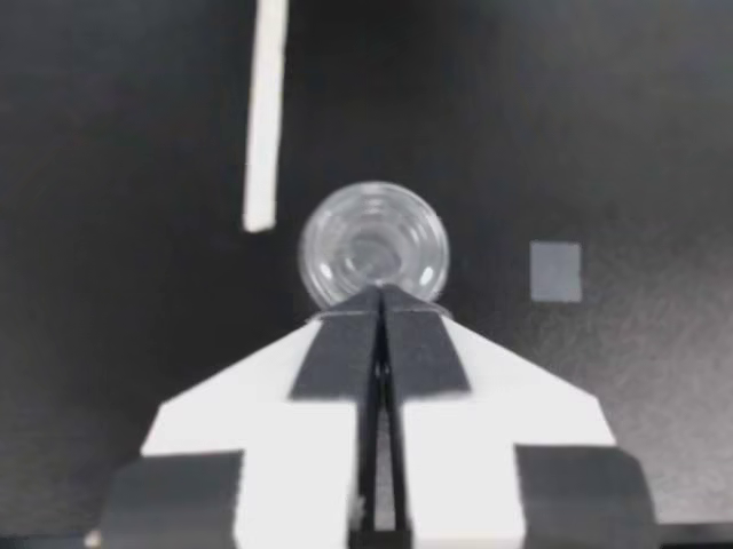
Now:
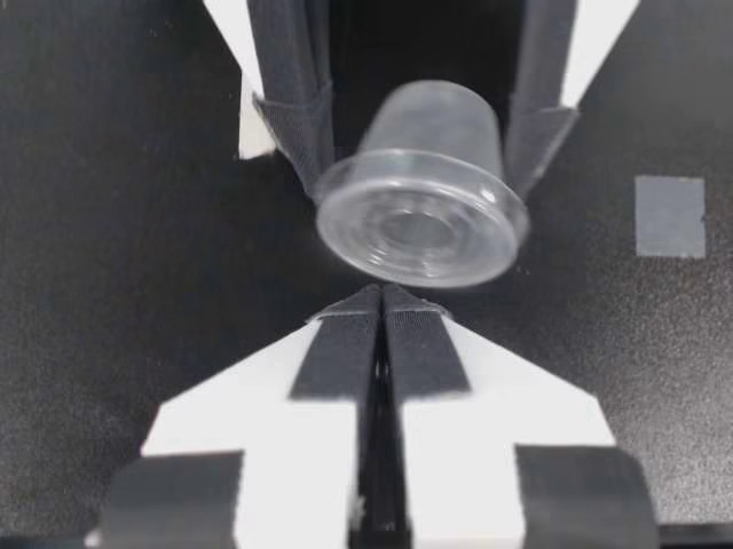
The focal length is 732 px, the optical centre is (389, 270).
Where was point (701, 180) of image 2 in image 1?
[577, 245]
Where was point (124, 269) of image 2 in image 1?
[156, 309]
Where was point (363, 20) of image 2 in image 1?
[333, 127]
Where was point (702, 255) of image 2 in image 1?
[579, 300]
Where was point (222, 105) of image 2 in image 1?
[229, 189]
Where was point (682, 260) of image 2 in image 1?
[564, 303]
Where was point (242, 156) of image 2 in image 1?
[243, 226]
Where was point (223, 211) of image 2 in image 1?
[229, 266]
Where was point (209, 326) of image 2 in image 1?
[218, 351]
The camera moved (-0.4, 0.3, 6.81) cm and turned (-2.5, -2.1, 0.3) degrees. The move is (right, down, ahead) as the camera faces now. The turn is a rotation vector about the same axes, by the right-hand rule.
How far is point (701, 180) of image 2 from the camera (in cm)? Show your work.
In image 1: (577, 245)
Lens distortion: small
Without the rotation = (577, 245) rotated by (2.5, 2.1, -0.3) degrees = (606, 211)
Parallax in x = 606 − 701 = -95 px
Pixels from centre = 606 − 389 = 217 px
Depth = (focal length × move right − pixels from centre × move ahead) / parallax = (732 × (-0.4) − 217 × 6.81) / (-95) = (-292.8 − 1477.77) / (-95) = -1770.57 / (-95) = 18.6 cm
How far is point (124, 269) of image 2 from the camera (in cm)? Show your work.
In image 1: (156, 309)
Lens distortion: small
Without the rotation = (156, 309) rotated by (2.5, 2.1, -0.3) degrees = (186, 278)
Parallax in x = 186 − 124 = 62 px
Pixels from centre = 186 − 389 = -203 px
Depth = (focal length × move right − pixels from centre × move ahead) / parallax = (732 × (-0.4) − (-203) × 6.81) / 62 = (-292.8 − (-1382.43)) / 62 = 1089.63 / 62 = 17.6 cm
